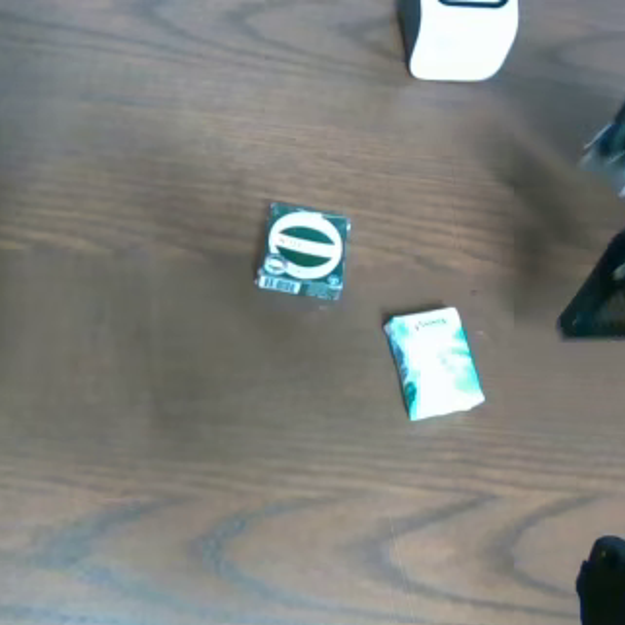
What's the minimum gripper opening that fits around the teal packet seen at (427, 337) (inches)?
About 2.3 inches, judging by the image.

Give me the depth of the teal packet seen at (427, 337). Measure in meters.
Its depth is about 0.472 meters.

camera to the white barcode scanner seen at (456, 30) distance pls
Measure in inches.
Somewhere near 21.2 inches.

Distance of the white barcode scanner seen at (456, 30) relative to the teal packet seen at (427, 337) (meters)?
roughly 0.276 meters

